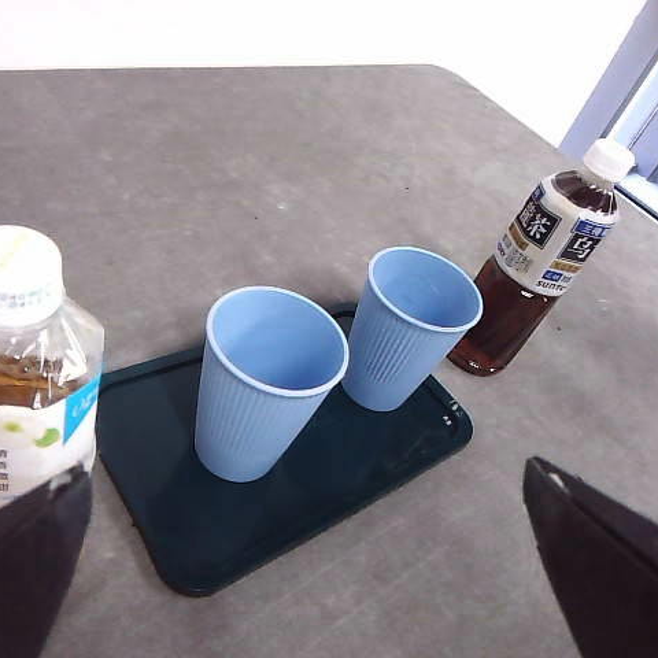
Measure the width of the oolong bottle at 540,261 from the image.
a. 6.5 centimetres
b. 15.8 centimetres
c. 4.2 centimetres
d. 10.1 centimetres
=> a. 6.5 centimetres
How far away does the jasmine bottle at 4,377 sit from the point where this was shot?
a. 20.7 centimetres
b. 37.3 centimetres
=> a. 20.7 centimetres
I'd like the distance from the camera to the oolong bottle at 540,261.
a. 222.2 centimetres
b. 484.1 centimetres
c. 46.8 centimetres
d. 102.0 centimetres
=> c. 46.8 centimetres
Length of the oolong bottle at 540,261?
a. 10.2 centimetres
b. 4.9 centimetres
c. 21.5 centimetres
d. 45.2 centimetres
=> c. 21.5 centimetres
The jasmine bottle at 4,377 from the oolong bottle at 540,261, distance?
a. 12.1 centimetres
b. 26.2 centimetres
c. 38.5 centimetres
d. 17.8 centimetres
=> c. 38.5 centimetres
